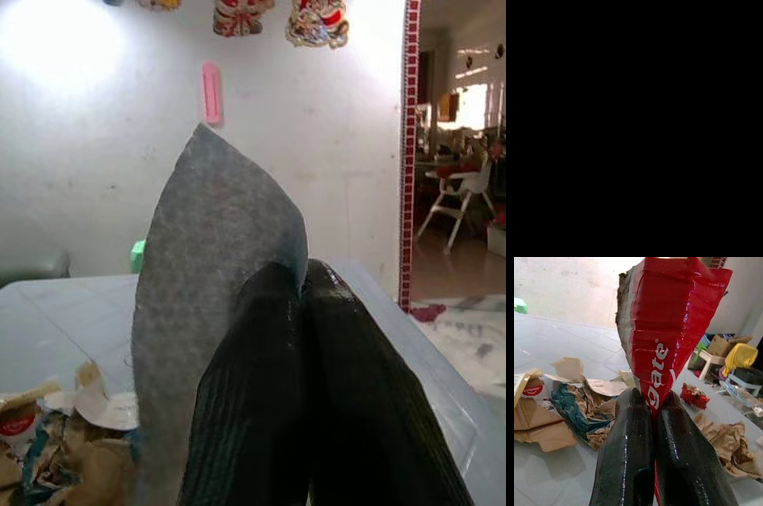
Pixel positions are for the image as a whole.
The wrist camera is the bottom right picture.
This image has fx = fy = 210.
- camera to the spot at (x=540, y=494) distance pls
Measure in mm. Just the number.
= 202
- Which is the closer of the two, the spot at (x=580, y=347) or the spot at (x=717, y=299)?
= spot at (x=717, y=299)
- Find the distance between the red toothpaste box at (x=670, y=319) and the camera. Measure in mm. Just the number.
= 74
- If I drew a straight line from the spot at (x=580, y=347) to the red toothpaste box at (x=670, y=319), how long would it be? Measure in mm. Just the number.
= 561
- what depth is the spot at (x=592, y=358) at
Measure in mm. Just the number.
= 550
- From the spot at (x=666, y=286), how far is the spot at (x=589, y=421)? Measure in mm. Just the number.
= 230
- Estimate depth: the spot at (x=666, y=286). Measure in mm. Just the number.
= 73
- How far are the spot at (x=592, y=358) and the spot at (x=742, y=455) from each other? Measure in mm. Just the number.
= 399
